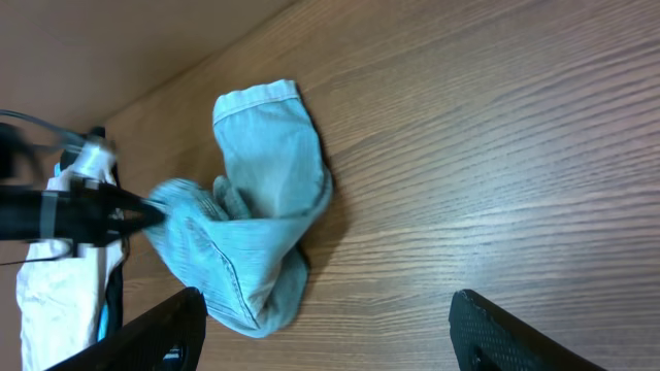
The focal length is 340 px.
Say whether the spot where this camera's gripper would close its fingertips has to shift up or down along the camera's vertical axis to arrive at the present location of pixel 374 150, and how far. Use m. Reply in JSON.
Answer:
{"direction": "up", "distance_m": 0.076}

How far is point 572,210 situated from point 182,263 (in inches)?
16.69

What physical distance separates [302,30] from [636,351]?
20.67 inches

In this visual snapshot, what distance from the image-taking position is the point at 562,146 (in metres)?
0.315

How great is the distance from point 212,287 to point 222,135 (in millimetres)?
233

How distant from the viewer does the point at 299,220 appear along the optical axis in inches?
14.87

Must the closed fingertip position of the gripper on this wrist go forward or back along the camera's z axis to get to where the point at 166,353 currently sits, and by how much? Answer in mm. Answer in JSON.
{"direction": "back", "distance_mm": 20}

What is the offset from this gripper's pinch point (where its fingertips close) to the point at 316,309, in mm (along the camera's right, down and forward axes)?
(-13, 124, 328)

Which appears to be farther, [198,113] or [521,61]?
[198,113]

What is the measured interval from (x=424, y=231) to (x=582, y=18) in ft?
0.856

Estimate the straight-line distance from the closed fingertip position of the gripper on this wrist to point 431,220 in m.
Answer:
0.295

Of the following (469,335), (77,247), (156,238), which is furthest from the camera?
(156,238)

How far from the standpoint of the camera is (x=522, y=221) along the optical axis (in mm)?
322

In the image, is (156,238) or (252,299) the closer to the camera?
(252,299)

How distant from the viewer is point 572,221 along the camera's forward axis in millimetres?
302

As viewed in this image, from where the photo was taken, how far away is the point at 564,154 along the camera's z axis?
31.3 cm

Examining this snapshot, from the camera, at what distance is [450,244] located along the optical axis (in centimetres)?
35.3

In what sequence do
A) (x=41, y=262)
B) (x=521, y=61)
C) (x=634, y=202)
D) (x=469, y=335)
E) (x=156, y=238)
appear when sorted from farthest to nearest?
1. (x=41, y=262)
2. (x=156, y=238)
3. (x=521, y=61)
4. (x=634, y=202)
5. (x=469, y=335)

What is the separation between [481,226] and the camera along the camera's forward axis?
34.0 cm

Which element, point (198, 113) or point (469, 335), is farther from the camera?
point (198, 113)

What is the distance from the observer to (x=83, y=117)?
2.474ft

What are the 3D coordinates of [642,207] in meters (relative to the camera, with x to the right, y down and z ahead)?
(0.266, 0.020, 0.279)

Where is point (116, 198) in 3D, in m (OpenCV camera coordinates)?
(-0.251, 0.017, 0.396)

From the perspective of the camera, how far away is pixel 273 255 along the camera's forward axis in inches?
13.93

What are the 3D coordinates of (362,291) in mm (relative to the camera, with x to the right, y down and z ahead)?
(42, 127, 395)

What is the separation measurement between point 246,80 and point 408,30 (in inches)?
10.71

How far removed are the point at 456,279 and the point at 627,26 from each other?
0.933 feet
